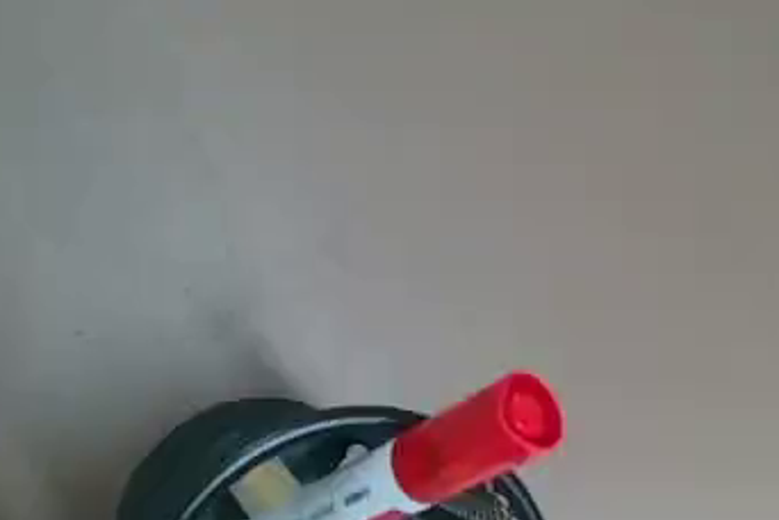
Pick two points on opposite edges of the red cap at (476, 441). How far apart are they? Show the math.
Real size ~ 1.4 cm
Edge pixels: (459, 405), (494, 476)
Apparent size = sqrt((494 - 459)**2 + (476 - 405)**2) = 79 px
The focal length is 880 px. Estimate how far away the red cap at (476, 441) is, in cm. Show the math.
Distance = focal length * real size / apparent size = 880 * 1.4 / 79 = 15.6 cm
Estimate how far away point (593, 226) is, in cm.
30.4
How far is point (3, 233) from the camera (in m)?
0.23
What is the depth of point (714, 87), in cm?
32.5
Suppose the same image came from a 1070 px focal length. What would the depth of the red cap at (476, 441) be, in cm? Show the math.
Distance = focal length * real size / apparent size = 1070 * 1.4 / 79 = 19.0 cm
